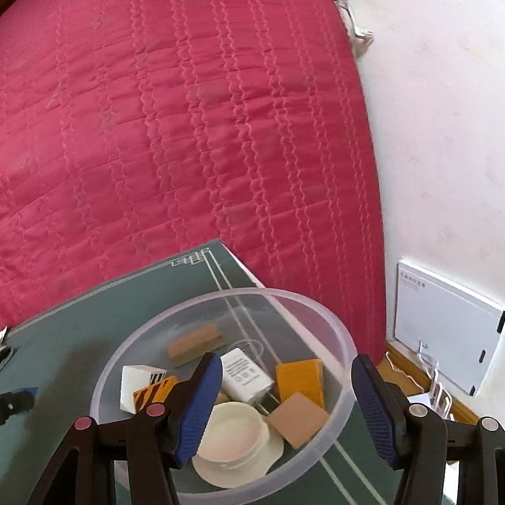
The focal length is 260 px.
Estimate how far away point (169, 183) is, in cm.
50.6
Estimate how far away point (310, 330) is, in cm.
25.5
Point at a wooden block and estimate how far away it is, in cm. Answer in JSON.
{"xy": [302, 376], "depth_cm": 18.0}
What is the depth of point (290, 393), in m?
0.177
